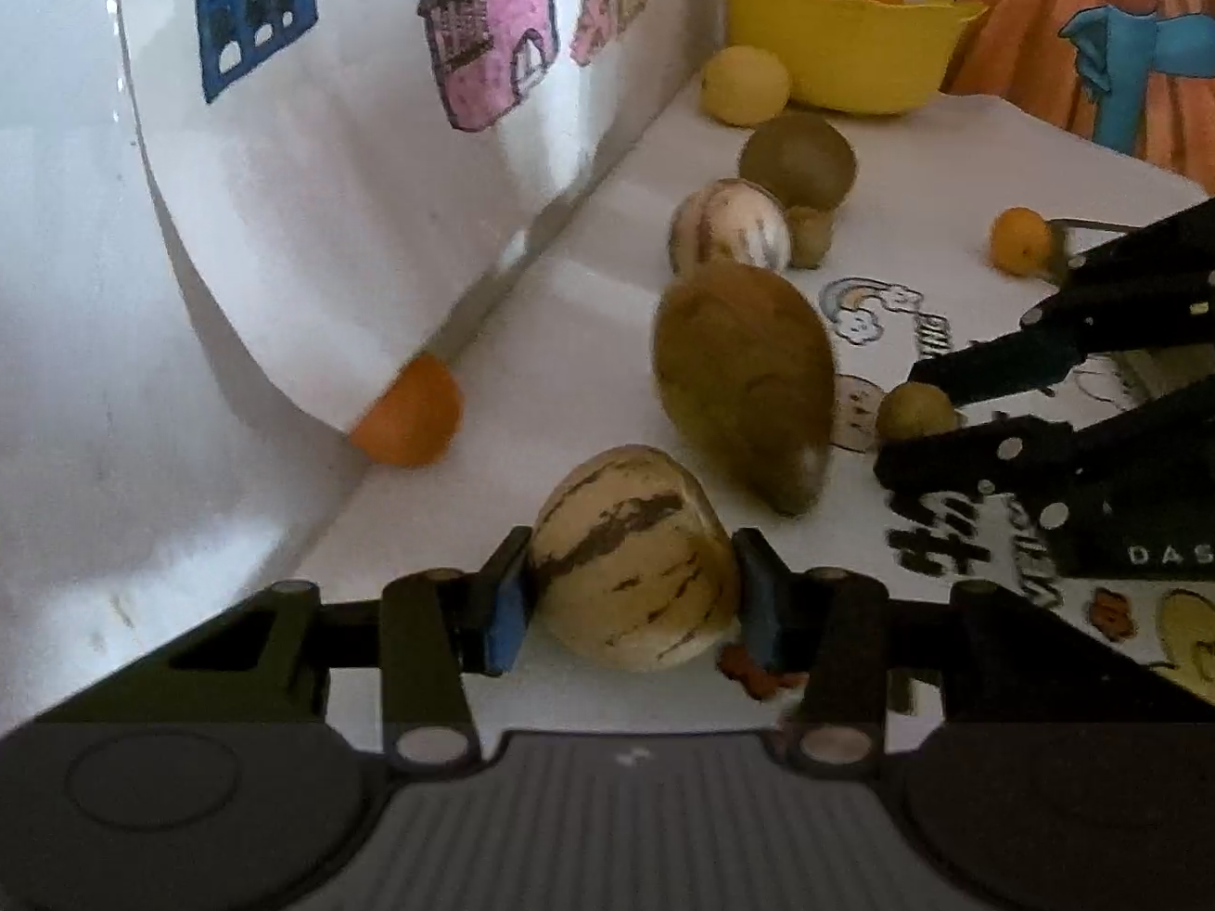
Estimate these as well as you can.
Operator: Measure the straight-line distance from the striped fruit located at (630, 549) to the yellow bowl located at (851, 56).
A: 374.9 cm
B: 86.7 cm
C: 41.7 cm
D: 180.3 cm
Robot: C
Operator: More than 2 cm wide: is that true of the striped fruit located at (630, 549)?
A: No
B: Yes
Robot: B
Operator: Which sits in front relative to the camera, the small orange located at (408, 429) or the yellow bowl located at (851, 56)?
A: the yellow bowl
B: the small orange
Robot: B
